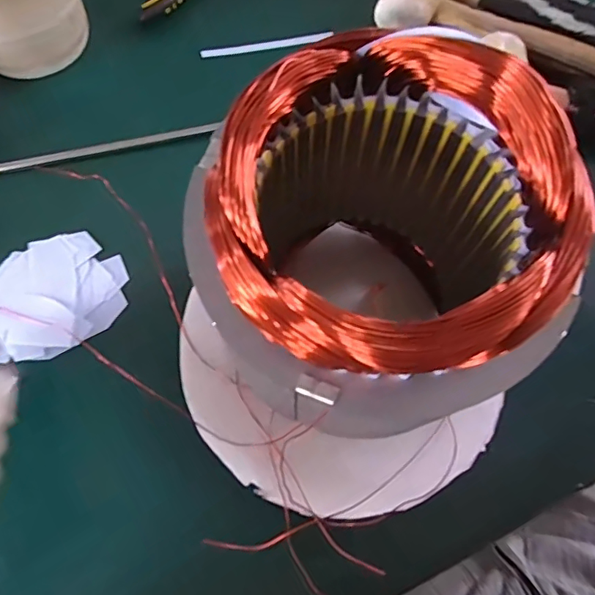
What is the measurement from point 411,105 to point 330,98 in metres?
0.035

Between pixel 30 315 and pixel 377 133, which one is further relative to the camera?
pixel 30 315

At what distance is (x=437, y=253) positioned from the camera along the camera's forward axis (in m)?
0.299

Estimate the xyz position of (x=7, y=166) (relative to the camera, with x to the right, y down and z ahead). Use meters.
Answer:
(-0.209, -0.095, 0.368)

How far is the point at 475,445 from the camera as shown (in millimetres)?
306

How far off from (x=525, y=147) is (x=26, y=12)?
333mm

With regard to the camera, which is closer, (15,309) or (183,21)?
(15,309)

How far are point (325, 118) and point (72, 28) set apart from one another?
0.271m

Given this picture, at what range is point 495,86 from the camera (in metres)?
0.187

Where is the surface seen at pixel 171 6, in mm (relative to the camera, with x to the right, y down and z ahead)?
(-105, -242, 422)

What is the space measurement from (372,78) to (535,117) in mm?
67

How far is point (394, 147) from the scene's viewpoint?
24.6 cm

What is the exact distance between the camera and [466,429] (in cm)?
31.2

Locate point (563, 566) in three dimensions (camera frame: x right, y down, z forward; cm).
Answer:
(21.1, 21.3, 42.2)

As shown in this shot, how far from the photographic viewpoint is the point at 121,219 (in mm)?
356

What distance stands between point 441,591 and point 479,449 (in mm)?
166

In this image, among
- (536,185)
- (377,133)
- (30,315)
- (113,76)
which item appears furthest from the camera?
(113,76)

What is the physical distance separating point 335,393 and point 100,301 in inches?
8.44

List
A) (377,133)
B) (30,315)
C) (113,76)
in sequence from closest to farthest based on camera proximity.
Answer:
(377,133), (30,315), (113,76)

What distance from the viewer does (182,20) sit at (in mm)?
424

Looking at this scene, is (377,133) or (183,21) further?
(183,21)

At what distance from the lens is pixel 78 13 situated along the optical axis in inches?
15.09

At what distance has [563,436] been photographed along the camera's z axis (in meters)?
0.342
